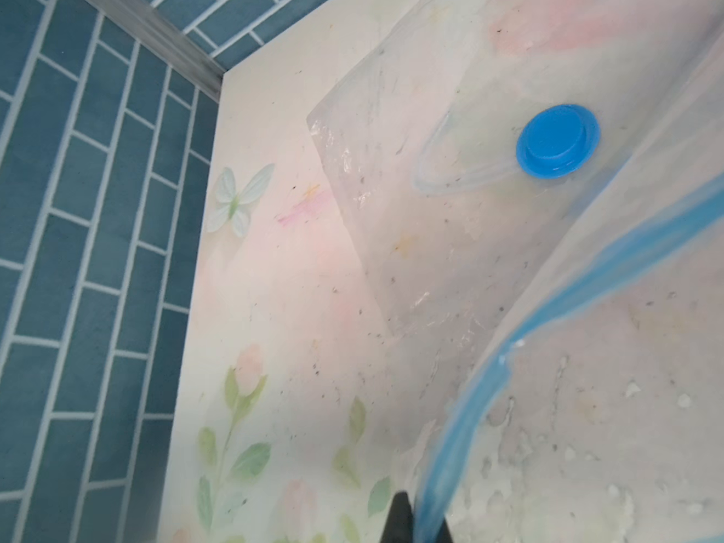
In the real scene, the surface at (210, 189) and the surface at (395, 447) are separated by 0.391 metres, point to point.
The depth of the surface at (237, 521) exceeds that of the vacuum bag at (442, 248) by 0.044 metres.
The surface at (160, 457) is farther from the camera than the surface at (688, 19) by 0.237 metres.
